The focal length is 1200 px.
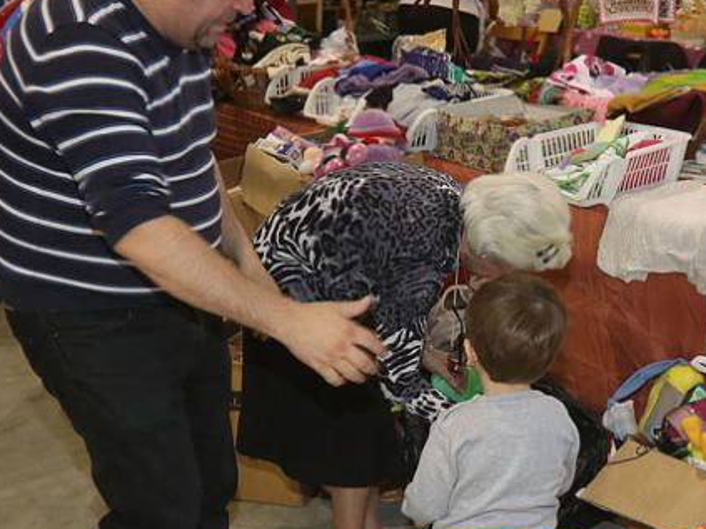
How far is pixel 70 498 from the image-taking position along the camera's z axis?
12.4ft

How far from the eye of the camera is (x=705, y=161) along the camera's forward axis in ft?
12.2

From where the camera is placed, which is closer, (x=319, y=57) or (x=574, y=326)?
(x=574, y=326)

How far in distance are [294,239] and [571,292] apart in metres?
1.30

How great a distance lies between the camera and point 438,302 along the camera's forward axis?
2923 mm

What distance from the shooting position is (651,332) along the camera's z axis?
11.2ft

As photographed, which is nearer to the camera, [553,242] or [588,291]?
[553,242]

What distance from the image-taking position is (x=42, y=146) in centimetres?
213

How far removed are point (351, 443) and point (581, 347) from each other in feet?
3.49

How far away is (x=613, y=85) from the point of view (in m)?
4.33

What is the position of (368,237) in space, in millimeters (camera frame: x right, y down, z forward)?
(34, -55, 2553)

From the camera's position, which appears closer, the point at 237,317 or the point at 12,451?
the point at 237,317

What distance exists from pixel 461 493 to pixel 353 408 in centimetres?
74

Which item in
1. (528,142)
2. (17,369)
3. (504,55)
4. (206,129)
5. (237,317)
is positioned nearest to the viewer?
(237,317)

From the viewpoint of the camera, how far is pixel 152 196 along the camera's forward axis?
2.00 m

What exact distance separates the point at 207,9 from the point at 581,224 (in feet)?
5.66

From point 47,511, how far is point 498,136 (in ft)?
5.85

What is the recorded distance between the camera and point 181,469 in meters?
2.31

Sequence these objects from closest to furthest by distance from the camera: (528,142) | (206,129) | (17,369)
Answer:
(206,129) < (528,142) < (17,369)

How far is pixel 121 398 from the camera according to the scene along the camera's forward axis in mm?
2238

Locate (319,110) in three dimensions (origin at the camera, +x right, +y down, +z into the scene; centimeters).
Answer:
(-12, -58, 469)

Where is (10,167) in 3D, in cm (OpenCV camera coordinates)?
(-58, -16, 220)

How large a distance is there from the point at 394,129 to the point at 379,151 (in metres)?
0.30
